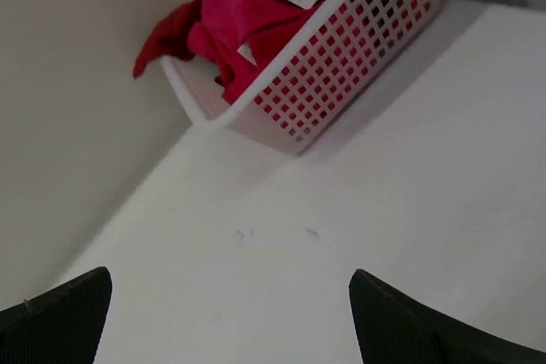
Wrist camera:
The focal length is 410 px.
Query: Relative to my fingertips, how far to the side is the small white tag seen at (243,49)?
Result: right 0.003 m
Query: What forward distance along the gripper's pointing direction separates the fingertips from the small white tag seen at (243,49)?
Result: 0.258 m
